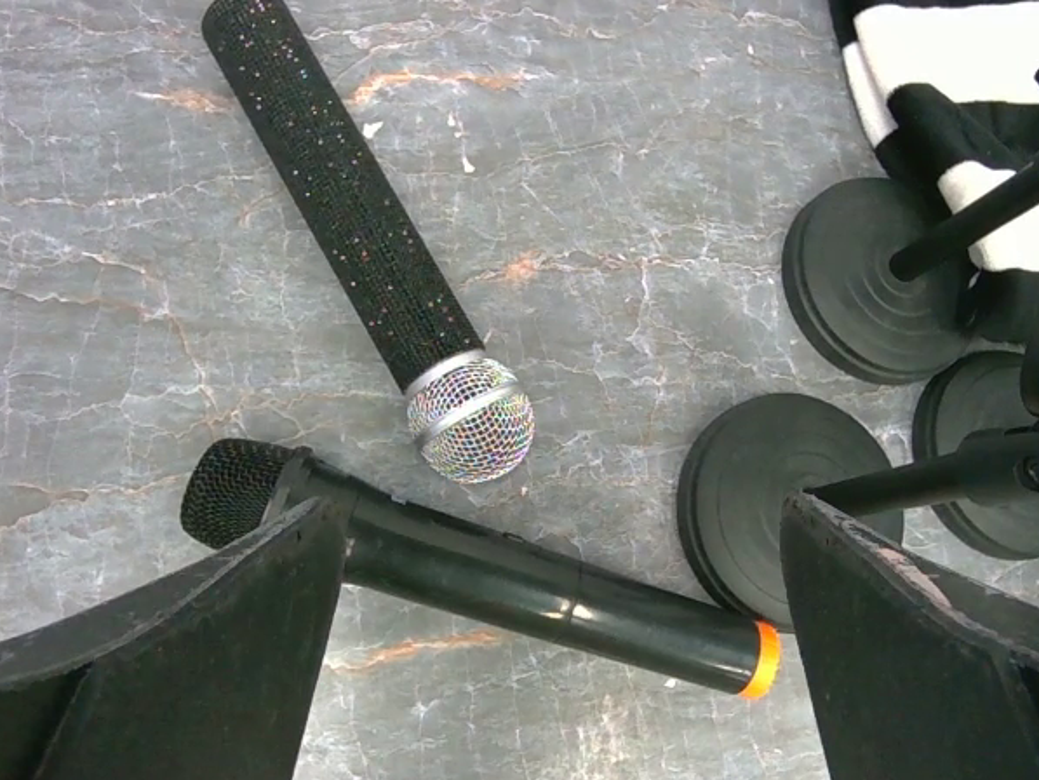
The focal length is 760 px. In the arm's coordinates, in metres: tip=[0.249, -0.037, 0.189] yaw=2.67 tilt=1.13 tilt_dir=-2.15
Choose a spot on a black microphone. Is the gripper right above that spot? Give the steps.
Black microphone: pixel (430, 558)
Where the gripper would land: (479, 558)
Gap right in the image ≈ -0.019 m
Gap up in the image ≈ 0.000 m
Image right, in the arm's axes = (cos(yaw), sin(yaw)) = (cos(2.67), sin(2.67)) = (-0.891, 0.454)
Image up, in the arm's axes = (-sin(yaw), cos(yaw)) = (-0.454, -0.891)
Move = gap right * image right + gap up * image up = -0.019 * (-0.891, 0.454) + 0.000 * (-0.454, -0.891) = (0.017, -0.009) m
Target = tip + move = (0.249, -0.037) + (0.017, -0.009) = (0.266, -0.046) m
Distance to move = sqrt(0.017^2 + (-0.009)^2) = 0.019 m
Lined up (within 0.02 m)? 0.019 < 0.02, so yes
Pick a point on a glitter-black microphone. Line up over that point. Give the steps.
Glitter-black microphone: pixel (472, 422)
Where the gripper would land: (479, 558)
Gap right in the image ≈ -0.005 m
Gap up in the image ≈ 0.050 m
Image right, in the arm's axes = (cos(yaw), sin(yaw)) = (cos(2.67), sin(2.67)) = (-0.891, 0.454)
Image up, in the arm's axes = (-sin(yaw), cos(yaw)) = (-0.454, -0.891)
Move = gap right * image right + gap up * image up = -0.005 * (-0.891, 0.454) + 0.050 * (-0.454, -0.891) = (-0.018, -0.047) m
Target = tip + move = (0.249, -0.037) + (-0.018, -0.047) = (0.231, -0.084) m
Distance to move = sqrt((-0.018)^2 + (-0.047)^2) = 0.050 m
Lined up before moving (within 0.02 m)? 0.050 >= 0.02, so no
